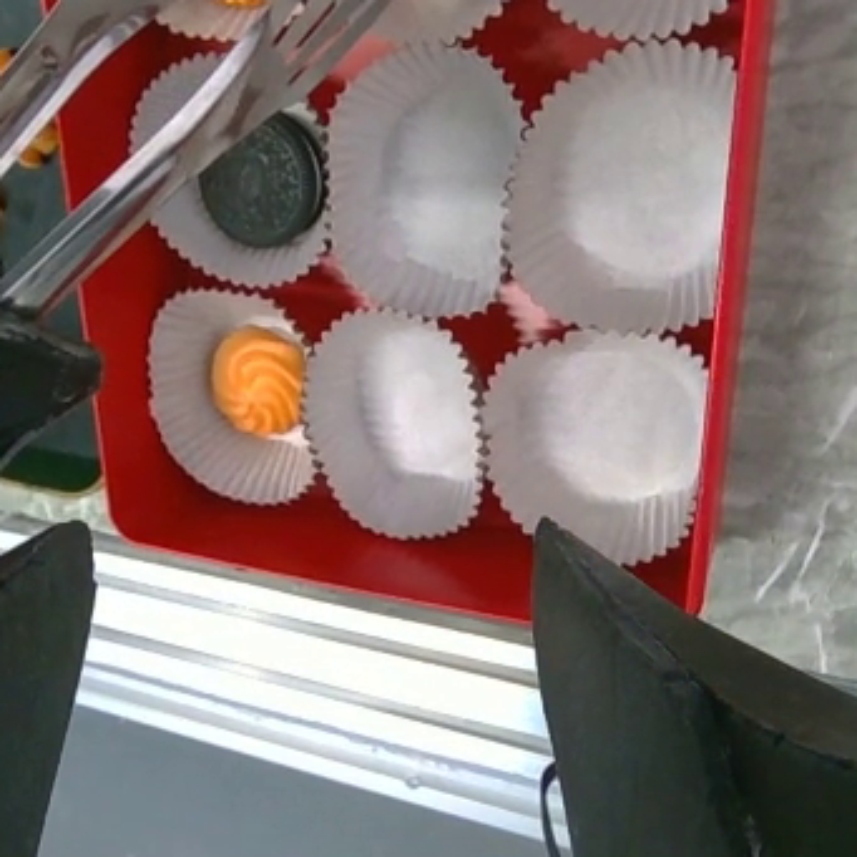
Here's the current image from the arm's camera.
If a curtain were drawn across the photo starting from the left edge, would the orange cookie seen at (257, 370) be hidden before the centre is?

yes

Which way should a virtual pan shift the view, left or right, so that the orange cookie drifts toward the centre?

left

